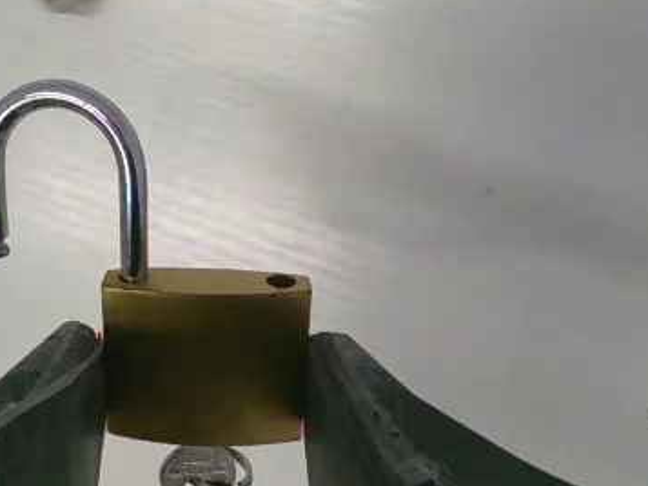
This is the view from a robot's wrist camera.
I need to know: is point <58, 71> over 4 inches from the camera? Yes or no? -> yes
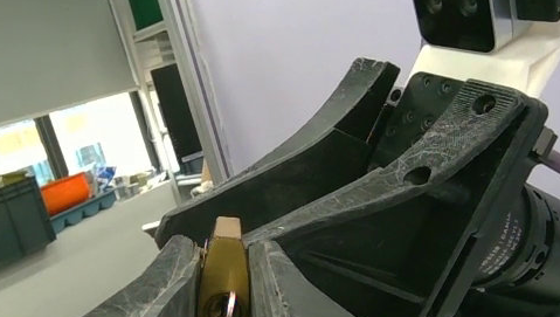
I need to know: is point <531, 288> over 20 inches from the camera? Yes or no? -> no
